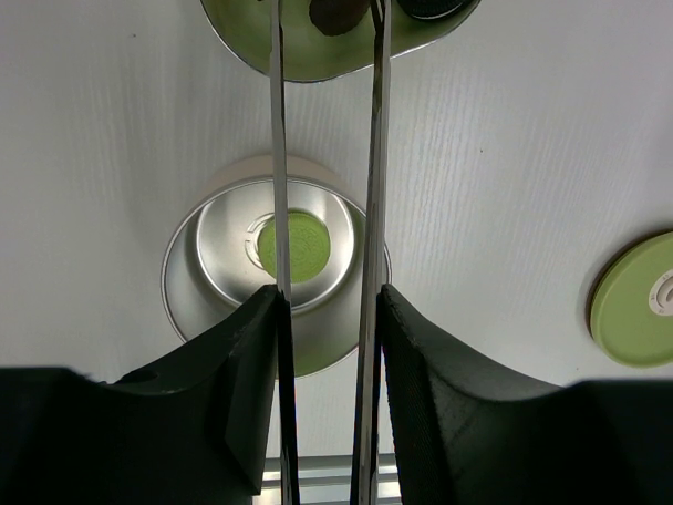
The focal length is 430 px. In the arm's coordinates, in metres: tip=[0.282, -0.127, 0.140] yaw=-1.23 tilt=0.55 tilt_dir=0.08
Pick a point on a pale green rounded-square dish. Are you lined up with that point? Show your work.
Pale green rounded-square dish: pixel (314, 57)
Spot straight below the gripper: (298, 202)
Error right in the image ≈ 0.010 m
Error up in the image ≈ 0.082 m
Image right, in the arm's axes = (cos(yaw), sin(yaw)) = (cos(-1.23), sin(-1.23)) = (0.334, -0.942)
Image up, in the arm's axes = (-sin(yaw), cos(yaw)) = (0.942, 0.334)
Move = error right * image right + error up * image up = 0.010 * (0.334, -0.942) + 0.082 * (0.942, 0.334) = (0.081, 0.018) m
New position = tip + move = (0.282, -0.127) + (0.081, 0.018) = (0.363, -0.109) m
Length of the move = sqrt(0.081^2 + 0.018^2) = 0.083 m
Lined up (within 0.02 m)? 0.083 >= 0.02, so no
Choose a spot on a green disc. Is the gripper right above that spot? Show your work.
Green disc: pixel (632, 305)
Spot straight below the gripper: (298, 202)
Error right in the image ≈ 0.248 m
Error up in the image ≈ -0.090 m
Image right, in the arm's axes = (cos(yaw), sin(yaw)) = (cos(-1.23), sin(-1.23)) = (0.334, -0.942)
Image up, in the arm's axes = (-sin(yaw), cos(yaw)) = (0.942, 0.334)
Move = error right * image right + error up * image up = 0.248 * (0.334, -0.942) + (-0.090) * (0.942, 0.334) = (-0.002, -0.264) m
New position = tip + move = (0.282, -0.127) + (-0.002, -0.264) = (0.280, -0.391) m
Length of the move = sqrt((-0.002)^2 + (-0.264)^2) = 0.264 m
Lined up (within 0.02 m)? 0.264 >= 0.02, so no
